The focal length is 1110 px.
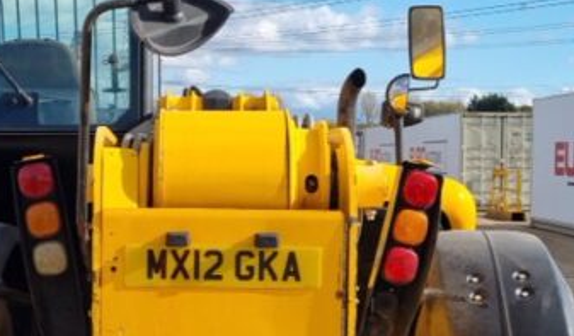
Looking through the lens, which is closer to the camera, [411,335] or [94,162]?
[94,162]

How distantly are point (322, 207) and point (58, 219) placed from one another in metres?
0.82

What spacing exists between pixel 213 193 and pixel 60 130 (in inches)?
76.7

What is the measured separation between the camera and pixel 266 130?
11.4ft

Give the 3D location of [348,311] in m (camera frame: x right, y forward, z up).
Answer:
(0.18, 3.26, -0.42)

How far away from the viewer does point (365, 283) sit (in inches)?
136

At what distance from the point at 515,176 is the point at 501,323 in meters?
26.5

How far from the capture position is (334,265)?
3.25 meters

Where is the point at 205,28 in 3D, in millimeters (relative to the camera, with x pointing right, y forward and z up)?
(-249, 3370, 424)

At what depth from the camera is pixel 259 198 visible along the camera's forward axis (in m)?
3.33

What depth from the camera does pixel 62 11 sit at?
535 centimetres

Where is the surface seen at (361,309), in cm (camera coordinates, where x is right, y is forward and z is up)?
(23, 346, -44)

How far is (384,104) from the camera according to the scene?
4591mm

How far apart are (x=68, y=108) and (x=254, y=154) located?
2.04 m

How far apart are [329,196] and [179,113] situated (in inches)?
22.1

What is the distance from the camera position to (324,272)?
325cm

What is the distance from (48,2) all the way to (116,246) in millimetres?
2459

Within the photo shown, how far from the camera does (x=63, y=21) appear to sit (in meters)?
5.36

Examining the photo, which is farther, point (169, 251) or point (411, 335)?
point (411, 335)

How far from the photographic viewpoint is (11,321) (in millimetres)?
3961

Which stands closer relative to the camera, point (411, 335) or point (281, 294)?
point (281, 294)
